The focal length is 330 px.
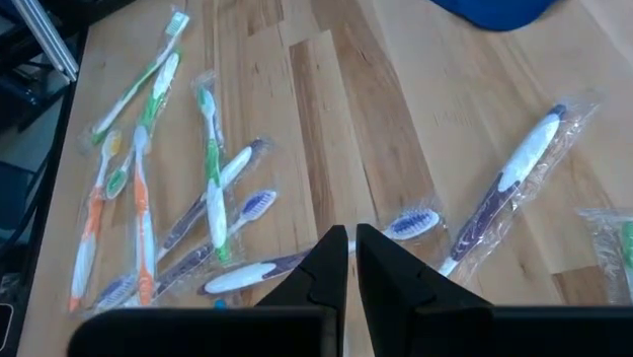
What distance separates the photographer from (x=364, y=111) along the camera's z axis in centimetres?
26.1

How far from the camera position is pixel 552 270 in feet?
0.575

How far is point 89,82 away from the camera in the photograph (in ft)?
1.452

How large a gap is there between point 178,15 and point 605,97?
0.416 metres

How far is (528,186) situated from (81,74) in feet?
1.793

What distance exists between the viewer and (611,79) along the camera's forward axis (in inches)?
7.84

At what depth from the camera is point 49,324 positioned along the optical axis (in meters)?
0.306

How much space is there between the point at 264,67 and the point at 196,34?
0.126m

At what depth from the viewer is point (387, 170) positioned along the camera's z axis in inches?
9.22

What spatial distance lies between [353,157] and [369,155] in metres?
0.012

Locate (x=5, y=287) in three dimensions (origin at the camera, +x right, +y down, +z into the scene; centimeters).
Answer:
(-32.3, 11.3, 34.8)

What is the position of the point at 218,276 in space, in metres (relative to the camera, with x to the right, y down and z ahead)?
(-0.074, 0.074, 0.250)

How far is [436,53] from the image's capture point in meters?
0.255

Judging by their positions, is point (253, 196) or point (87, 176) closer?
point (253, 196)

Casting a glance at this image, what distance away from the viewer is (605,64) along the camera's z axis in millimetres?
204

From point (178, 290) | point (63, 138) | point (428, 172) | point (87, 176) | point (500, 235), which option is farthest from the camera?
point (63, 138)

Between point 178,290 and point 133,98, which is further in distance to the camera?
point 133,98

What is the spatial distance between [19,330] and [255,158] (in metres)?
0.283

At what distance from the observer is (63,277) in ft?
1.055

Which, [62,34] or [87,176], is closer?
[87,176]

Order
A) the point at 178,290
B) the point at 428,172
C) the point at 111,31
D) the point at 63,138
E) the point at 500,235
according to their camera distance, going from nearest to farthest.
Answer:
the point at 500,235, the point at 428,172, the point at 178,290, the point at 63,138, the point at 111,31

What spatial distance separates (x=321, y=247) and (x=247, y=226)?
0.186 meters

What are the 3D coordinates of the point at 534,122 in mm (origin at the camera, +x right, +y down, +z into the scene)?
(141, -36, 208)
